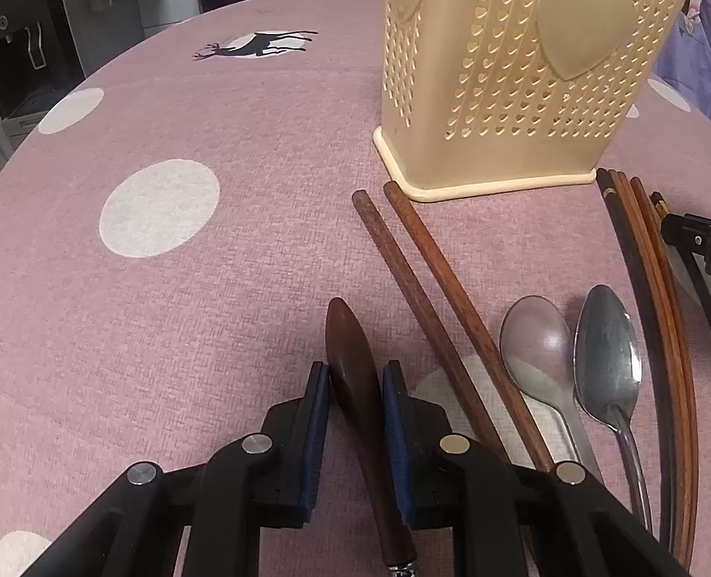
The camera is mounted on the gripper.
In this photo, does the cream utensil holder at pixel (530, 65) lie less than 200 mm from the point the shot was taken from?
yes
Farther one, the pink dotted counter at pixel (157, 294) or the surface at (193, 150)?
the surface at (193, 150)
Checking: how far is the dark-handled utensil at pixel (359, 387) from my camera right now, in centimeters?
11.7 cm
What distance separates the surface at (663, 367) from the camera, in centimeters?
12.8 cm
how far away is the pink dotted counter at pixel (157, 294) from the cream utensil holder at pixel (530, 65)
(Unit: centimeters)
17.9 cm
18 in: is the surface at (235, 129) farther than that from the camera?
no
